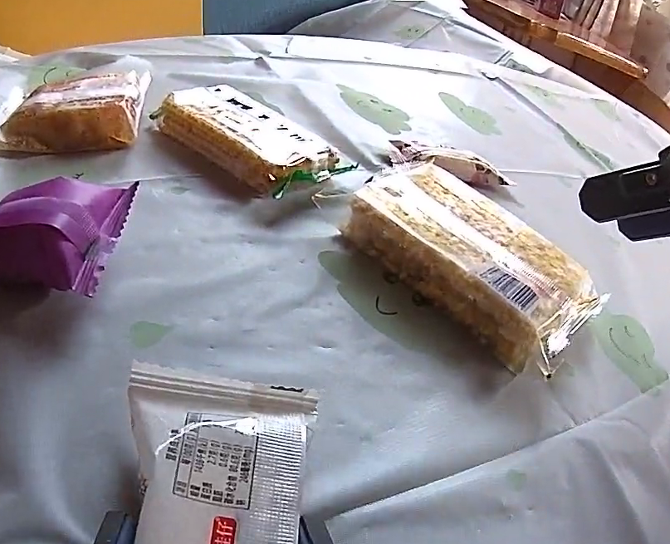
### Is it the spot at x=459, y=114 or the spot at x=170, y=146 that's farther from the camera?
the spot at x=459, y=114

### Is the spot at x=442, y=255 further away from the camera than the spot at x=240, y=532?
yes

### How far is it from the spot at x=158, y=371 over to the spot at x=240, y=532? A rough figure will do. Say it as you would aloud.
forty-eight millimetres

### I need to know: is the spot at x=514, y=22 nearer the camera than the spot at x=158, y=371 is?
no

